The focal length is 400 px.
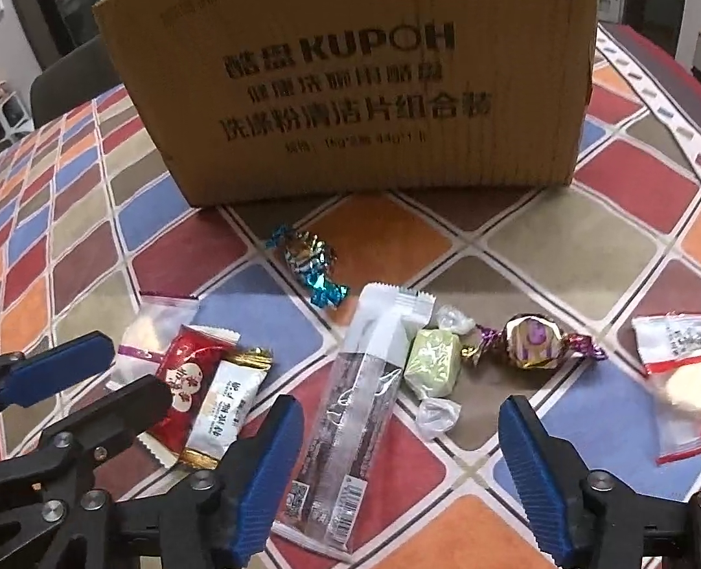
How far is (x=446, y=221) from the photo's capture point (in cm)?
19.5

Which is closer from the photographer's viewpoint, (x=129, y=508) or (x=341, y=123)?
(x=129, y=508)

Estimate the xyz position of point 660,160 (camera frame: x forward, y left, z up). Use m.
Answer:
(0.192, -0.197, 0.083)

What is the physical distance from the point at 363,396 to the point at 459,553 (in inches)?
2.54

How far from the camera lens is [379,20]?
0.134 meters

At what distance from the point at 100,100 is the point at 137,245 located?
21.83 inches

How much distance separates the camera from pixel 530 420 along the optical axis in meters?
0.095

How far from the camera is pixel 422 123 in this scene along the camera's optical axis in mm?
173

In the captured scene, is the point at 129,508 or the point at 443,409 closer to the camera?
the point at 129,508

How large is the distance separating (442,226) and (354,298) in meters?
0.058

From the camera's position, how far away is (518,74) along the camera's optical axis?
0.141m

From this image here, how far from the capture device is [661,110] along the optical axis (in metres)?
0.227

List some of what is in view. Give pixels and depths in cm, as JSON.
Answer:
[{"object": "purple-gold candy", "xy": [532, 344], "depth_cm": 13.2}, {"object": "blue foil candy", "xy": [308, 263], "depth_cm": 17.9}, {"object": "long grey bar packet", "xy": [360, 418], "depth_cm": 13.0}, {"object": "green candy", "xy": [431, 366], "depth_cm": 14.1}]

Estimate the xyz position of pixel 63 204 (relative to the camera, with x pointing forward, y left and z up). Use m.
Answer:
(0.334, 0.304, 0.084)

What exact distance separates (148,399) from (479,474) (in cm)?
11.9

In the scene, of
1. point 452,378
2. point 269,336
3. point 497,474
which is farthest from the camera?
point 269,336

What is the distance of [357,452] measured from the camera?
4.89 inches

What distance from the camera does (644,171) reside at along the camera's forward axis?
0.619ft
